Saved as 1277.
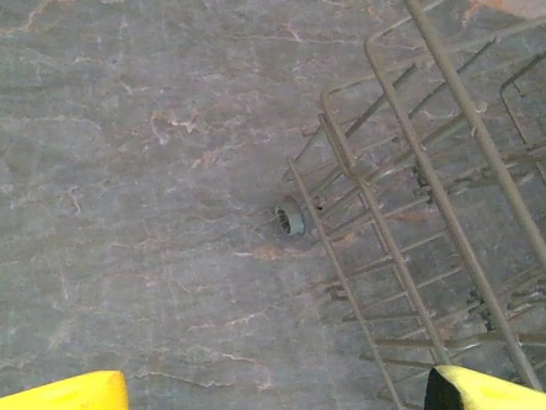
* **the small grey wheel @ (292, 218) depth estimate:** 14 in
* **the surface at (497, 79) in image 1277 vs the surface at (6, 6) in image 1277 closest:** the surface at (6, 6) in image 1277
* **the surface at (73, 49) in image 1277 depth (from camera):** 16 in
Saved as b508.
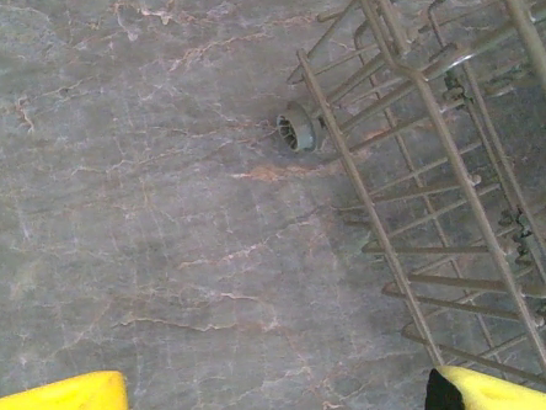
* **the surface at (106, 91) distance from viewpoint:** 12 in
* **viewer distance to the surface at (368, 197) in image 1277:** 10 in
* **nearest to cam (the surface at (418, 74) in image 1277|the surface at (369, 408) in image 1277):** the surface at (369, 408) in image 1277
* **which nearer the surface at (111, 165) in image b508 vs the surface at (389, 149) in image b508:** the surface at (111, 165) in image b508
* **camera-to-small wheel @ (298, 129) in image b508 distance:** 12 in
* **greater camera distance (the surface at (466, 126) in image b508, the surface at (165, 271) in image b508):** the surface at (466, 126) in image b508
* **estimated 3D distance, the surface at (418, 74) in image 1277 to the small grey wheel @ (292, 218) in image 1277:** 8 in
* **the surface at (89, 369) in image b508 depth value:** 11 in
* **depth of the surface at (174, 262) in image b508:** 12 in
